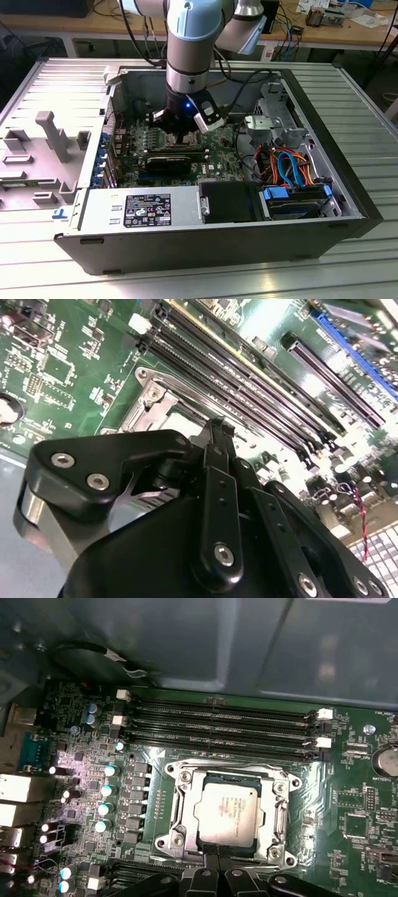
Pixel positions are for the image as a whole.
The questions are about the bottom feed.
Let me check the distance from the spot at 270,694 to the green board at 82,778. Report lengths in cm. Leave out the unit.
16.0
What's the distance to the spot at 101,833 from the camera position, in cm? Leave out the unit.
18.6
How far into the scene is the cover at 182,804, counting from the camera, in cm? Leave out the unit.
18.0
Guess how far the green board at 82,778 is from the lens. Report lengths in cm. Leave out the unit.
19.3
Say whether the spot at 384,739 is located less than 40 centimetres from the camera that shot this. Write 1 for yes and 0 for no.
1
